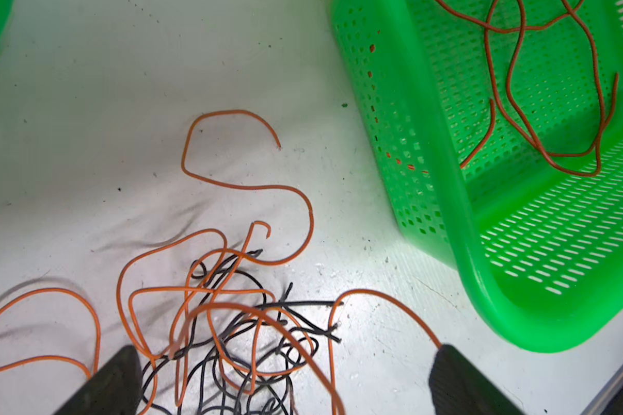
jaw tips to the green basket located at column 377, row 81 forward along the approach axis: 14 cm
wrist-cam end effector alignment to the green basket located at column 377, row 81: Right: 6 cm, up: 4 cm
